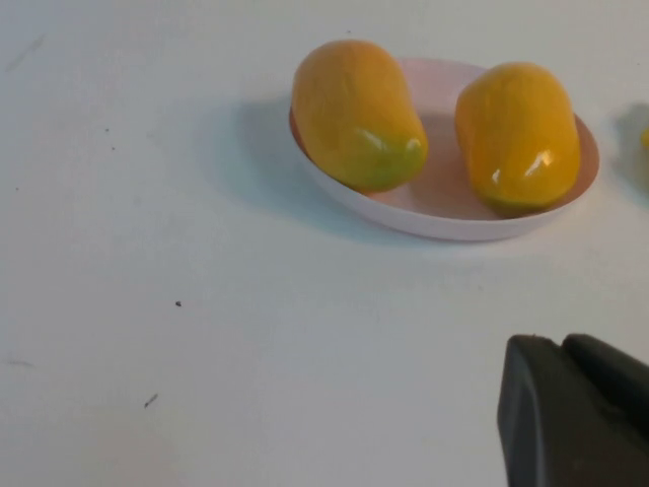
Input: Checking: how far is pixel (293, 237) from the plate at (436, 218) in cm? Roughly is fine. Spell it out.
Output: Seven centimetres.
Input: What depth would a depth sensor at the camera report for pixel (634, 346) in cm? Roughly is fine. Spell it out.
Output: Twenty-eight centimetres.
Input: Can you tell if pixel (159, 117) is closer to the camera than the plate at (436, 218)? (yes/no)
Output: No.
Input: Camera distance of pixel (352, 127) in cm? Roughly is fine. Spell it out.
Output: Thirty-one centimetres.
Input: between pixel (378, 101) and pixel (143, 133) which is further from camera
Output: Pixel (143, 133).
